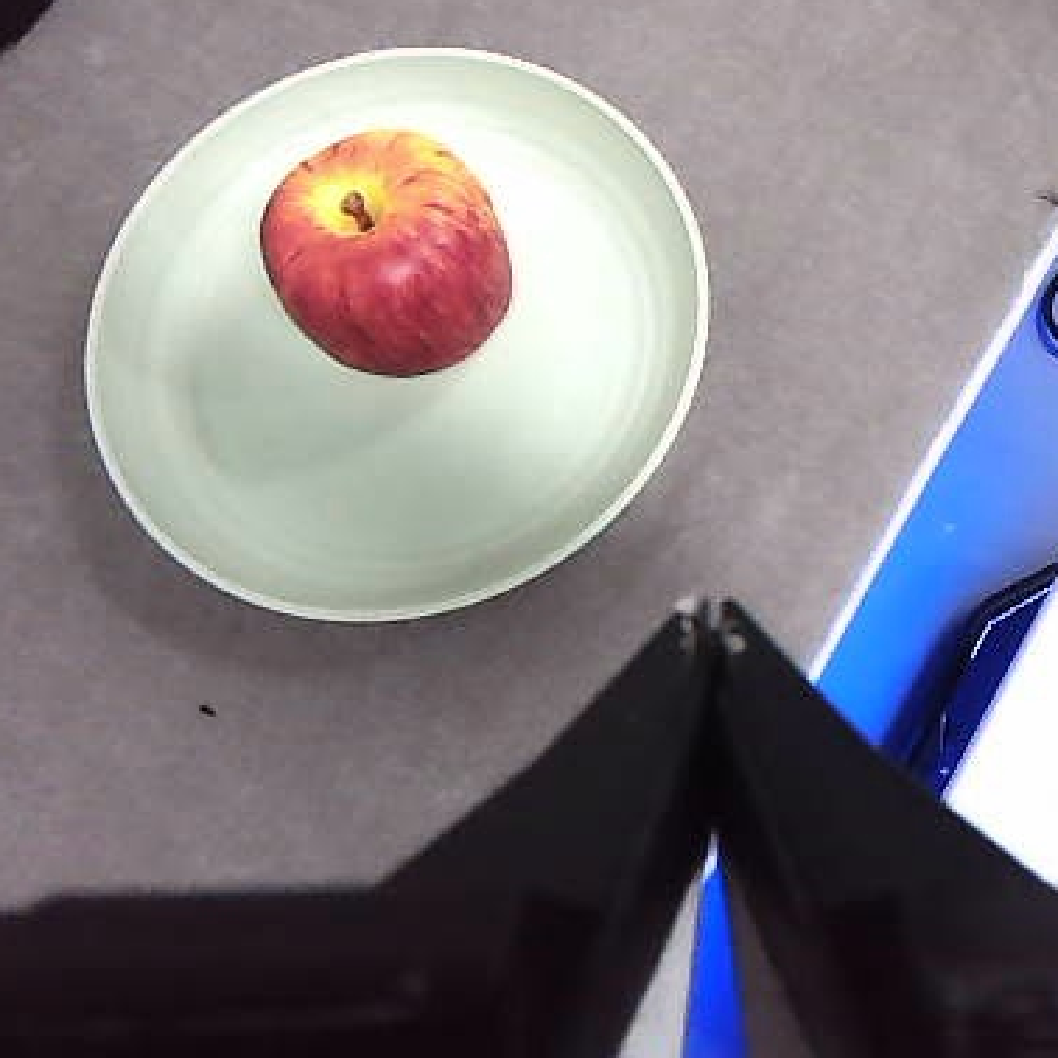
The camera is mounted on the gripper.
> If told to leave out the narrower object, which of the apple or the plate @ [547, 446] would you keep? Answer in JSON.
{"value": "the plate"}
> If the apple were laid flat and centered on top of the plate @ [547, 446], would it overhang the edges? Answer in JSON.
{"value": "no"}
